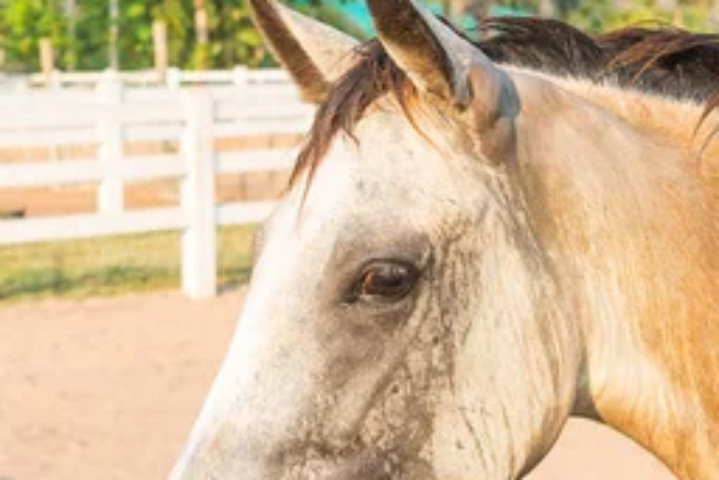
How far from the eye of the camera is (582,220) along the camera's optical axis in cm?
209

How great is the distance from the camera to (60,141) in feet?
39.7

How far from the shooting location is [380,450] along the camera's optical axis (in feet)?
6.43

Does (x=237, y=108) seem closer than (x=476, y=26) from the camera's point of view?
No

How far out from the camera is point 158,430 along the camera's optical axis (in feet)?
24.4

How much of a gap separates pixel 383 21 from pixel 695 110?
1.77 feet

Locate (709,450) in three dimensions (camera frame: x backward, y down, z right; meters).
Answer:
(-2.11, 0.26, 0.43)

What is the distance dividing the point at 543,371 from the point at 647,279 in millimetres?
175

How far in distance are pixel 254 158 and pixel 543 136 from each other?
10.0 m

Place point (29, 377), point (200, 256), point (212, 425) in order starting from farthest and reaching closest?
1. point (200, 256)
2. point (29, 377)
3. point (212, 425)

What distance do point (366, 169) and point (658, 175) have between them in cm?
38

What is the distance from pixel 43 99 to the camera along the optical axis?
1210 cm

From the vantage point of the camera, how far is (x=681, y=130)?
220 centimetres

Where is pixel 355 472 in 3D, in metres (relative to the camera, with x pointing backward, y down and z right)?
(-1.94, 0.27, 0.00)

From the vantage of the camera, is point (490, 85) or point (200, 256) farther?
point (200, 256)

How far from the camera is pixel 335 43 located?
2297 mm

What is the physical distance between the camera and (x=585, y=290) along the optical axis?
2101 mm

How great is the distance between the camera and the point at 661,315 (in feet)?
6.89

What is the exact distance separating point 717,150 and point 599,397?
1.14ft

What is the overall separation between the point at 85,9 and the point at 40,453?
38.0m

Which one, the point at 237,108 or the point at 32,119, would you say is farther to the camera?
the point at 237,108

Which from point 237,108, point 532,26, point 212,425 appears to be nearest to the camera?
point 212,425

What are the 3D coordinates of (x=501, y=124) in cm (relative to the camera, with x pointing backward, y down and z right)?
(-200, -13, 16)
